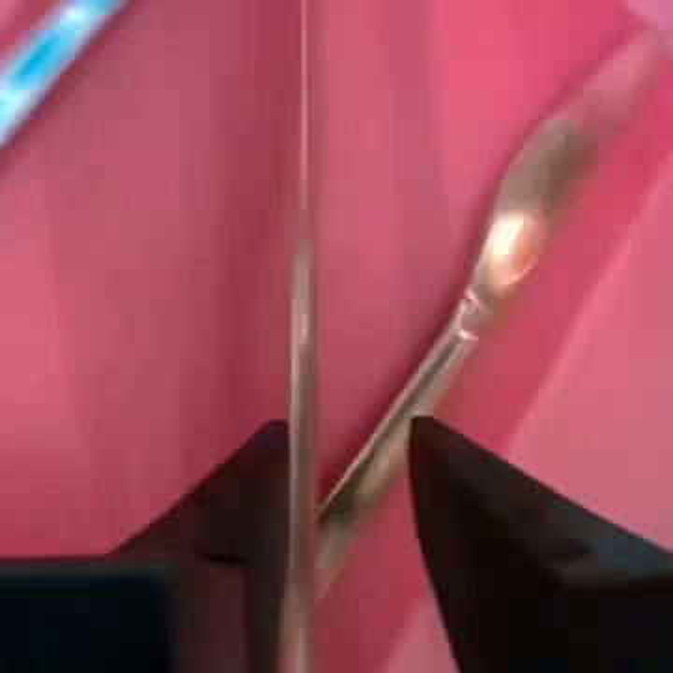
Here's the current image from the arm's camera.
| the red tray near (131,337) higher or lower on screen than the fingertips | higher |
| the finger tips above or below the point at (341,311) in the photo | below |
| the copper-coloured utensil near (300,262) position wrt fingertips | 0.011 m left, 0.021 m up, 0.057 m forward |
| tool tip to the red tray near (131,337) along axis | 0.040 m |
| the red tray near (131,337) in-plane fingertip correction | 0.051 m left, 0.007 m up |
